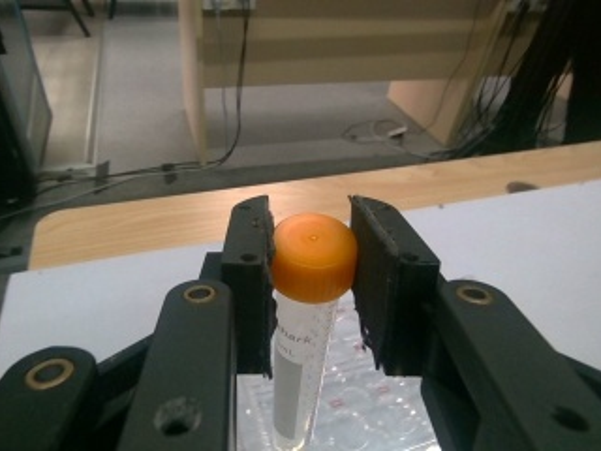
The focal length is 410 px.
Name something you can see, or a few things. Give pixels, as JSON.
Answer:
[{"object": "orange-capped clear plastic tube", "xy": [303, 311]}]

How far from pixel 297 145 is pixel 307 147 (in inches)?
1.70

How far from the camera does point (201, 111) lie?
1514mm

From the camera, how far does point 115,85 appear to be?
216.2 centimetres

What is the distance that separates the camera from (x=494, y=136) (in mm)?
1579

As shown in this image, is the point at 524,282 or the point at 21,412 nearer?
the point at 21,412

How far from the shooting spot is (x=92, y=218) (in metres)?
0.389

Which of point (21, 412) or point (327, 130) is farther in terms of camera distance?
point (327, 130)

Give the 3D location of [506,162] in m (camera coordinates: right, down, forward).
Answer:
(0.273, -0.084, 0.567)

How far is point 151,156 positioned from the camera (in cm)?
166.5

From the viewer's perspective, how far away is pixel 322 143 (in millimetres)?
1892

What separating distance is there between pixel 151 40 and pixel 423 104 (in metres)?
1.927

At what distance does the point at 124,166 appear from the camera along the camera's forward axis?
1.589 meters

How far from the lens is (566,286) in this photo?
368mm

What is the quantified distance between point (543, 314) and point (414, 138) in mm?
1799

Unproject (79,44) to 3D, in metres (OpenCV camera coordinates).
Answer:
(-1.471, -1.211, 2.593)

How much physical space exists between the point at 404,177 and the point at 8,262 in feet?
3.943
